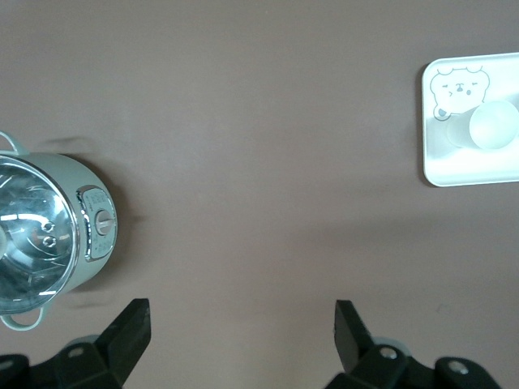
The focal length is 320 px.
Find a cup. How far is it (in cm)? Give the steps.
Position in the image: (487, 127)
Edge pixels: (482, 104), (482, 148)
Span in pixels = 148 − 104 = 44 px
Real span ≈ 6.8 cm
Depth = focal length × real span ÷ span in pixels = 320 × 6.8 ÷ 44 = 49.5 cm
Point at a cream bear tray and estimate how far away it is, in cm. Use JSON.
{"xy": [456, 84], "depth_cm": 54.7}
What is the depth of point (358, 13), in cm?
54.0
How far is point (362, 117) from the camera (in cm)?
55.8
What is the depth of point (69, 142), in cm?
57.5
